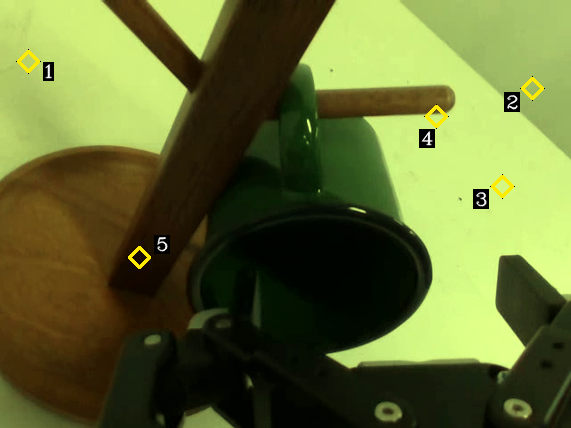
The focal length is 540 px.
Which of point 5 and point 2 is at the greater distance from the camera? point 2
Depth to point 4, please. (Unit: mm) 515
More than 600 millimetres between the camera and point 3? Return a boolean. false
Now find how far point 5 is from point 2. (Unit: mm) 861
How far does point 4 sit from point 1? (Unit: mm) 353
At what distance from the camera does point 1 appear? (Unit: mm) 318
